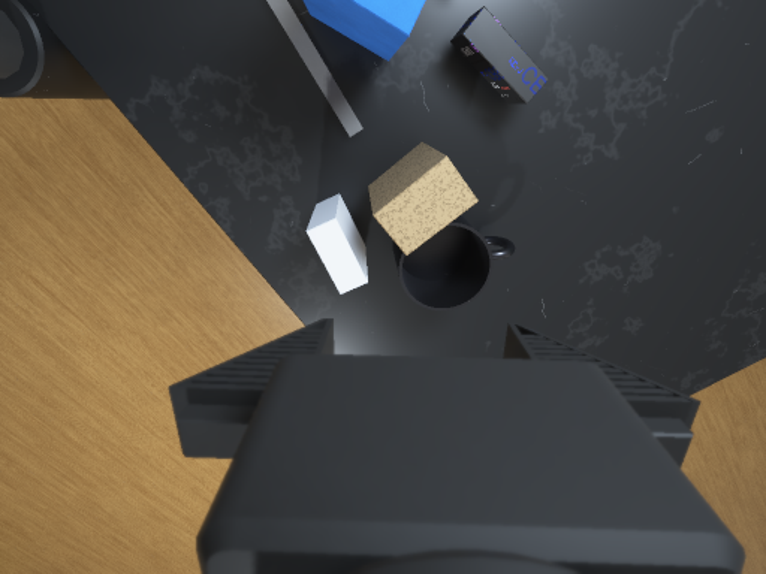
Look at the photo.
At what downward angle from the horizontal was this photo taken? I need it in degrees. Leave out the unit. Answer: 66
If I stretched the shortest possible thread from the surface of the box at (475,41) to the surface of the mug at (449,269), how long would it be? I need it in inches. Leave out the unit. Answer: 4.5
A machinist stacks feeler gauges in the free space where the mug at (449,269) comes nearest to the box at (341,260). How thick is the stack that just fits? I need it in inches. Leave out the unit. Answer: 1.2
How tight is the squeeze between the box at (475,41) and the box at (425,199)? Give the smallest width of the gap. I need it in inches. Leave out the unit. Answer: 3.3
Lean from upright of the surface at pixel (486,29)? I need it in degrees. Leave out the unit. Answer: 90
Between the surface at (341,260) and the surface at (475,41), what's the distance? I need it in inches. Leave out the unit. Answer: 8.5
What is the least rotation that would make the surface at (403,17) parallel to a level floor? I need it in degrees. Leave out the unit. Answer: 0
